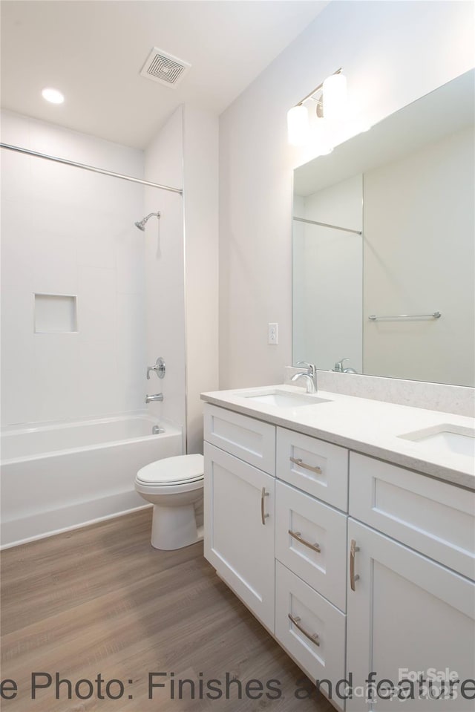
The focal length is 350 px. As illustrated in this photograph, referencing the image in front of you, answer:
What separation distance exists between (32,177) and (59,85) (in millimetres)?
655

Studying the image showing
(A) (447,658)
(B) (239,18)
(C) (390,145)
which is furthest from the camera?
(B) (239,18)

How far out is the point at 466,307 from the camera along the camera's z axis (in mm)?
1139

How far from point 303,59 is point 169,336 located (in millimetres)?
1799

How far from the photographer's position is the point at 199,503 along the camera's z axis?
235 centimetres

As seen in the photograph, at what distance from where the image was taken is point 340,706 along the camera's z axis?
923mm

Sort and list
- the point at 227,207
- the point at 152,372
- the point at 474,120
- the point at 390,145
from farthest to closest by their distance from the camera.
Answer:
the point at 152,372, the point at 227,207, the point at 390,145, the point at 474,120

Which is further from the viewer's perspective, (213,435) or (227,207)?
(227,207)

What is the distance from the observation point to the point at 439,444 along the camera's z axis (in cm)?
101

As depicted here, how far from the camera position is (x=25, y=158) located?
249cm

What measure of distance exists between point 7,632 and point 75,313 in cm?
200

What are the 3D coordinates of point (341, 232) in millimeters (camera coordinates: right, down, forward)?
(477, -568, 1610)

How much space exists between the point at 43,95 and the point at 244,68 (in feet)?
4.30

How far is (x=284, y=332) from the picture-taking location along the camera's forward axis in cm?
193

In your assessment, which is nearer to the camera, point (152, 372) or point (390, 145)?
point (390, 145)

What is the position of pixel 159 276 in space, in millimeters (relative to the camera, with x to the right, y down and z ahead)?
(-607, -622, 2734)

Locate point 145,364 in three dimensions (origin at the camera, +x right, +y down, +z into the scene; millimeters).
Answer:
(-801, 71, 3053)

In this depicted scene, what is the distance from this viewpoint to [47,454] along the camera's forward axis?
2027mm

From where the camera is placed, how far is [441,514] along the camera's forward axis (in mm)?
698

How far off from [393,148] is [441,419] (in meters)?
1.03

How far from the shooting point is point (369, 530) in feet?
2.74

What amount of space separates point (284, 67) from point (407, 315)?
155cm

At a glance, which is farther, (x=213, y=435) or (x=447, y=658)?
(x=213, y=435)
